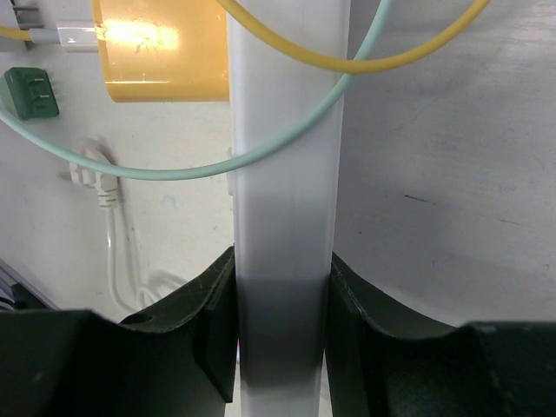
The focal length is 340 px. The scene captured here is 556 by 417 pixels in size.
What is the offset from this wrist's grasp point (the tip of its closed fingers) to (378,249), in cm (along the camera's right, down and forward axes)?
(4.5, -0.1, 1.1)

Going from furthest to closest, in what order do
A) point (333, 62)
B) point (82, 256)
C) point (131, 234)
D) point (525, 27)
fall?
point (82, 256)
point (131, 234)
point (525, 27)
point (333, 62)

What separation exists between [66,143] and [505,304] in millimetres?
348

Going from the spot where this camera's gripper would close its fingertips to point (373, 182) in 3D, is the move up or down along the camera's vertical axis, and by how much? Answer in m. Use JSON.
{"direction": "up", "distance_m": 0.032}

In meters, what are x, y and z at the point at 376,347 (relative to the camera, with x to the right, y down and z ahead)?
(0.017, 0.025, 0.062)

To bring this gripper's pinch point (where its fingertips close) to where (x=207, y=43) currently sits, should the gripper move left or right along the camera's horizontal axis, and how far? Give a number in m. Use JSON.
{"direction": "left", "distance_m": 0.021}

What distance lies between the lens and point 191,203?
0.23 metres

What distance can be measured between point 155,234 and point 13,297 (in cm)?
43.0

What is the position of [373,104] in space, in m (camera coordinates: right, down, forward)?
(0.037, -0.045, 0.142)

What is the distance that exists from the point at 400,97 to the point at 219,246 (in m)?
0.14

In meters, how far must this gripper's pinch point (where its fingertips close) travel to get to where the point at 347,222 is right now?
0.04

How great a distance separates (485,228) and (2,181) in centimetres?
54.2

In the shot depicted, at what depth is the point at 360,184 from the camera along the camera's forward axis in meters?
0.15

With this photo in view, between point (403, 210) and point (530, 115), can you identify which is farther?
point (403, 210)

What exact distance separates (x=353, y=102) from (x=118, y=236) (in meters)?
0.24

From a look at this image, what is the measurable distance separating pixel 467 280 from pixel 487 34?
9.2cm

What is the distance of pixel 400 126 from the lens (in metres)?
0.14

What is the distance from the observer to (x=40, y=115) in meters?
0.29

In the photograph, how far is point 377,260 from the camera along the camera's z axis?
0.531 feet

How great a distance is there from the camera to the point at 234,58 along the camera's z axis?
0.08 meters

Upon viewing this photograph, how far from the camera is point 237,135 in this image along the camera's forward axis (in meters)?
0.09

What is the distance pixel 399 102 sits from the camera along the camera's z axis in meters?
0.14

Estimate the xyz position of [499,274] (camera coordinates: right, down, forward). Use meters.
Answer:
(0.084, 0.024, 0.133)

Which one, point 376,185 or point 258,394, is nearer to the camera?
point 258,394

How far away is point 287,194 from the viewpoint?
0.314ft

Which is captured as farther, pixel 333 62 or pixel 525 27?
pixel 525 27

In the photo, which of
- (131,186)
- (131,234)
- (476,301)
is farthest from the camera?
(131,234)
